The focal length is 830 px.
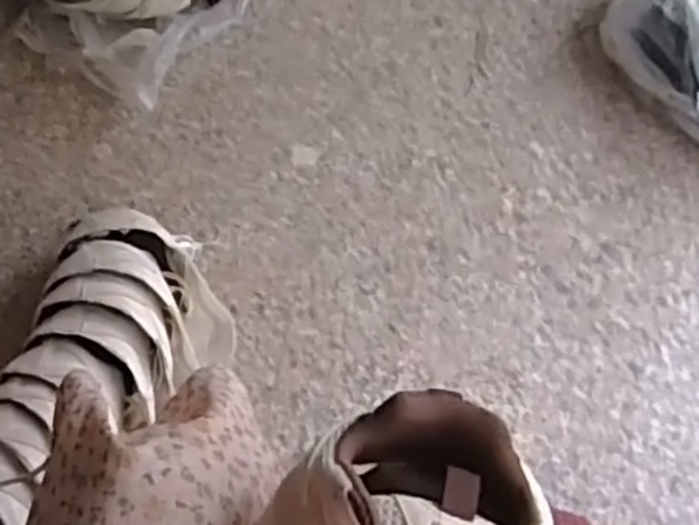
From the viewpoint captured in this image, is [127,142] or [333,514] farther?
[127,142]

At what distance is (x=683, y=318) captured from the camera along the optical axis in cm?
96.9

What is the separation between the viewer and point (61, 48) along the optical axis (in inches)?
40.37

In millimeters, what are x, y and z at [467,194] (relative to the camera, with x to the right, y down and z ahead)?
(133, -83, 1016)

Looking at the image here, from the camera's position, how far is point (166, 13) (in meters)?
1.040

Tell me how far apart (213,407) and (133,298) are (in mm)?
336

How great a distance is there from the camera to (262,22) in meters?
1.111

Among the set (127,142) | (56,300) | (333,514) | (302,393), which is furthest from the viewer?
(127,142)

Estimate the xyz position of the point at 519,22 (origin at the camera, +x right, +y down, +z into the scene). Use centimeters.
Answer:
(22.4, -32.8, 115.9)

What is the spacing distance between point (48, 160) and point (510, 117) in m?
0.576

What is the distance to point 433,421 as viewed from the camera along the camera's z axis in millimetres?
400

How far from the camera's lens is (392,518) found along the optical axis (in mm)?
378

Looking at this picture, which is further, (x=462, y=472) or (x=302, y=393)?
(x=302, y=393)

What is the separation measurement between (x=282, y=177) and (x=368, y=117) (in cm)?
13.8

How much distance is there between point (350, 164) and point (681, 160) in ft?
1.303

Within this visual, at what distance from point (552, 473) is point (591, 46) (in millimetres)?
574

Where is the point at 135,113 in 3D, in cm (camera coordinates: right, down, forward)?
(-27.3, -18.9, 101.3)

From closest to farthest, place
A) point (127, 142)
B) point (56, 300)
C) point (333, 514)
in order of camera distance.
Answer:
point (333, 514)
point (56, 300)
point (127, 142)

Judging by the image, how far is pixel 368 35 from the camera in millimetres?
1110

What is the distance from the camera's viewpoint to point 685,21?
0.992 meters

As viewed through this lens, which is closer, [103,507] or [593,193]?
[103,507]

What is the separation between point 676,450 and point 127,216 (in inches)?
23.69

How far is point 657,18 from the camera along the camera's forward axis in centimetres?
105.5
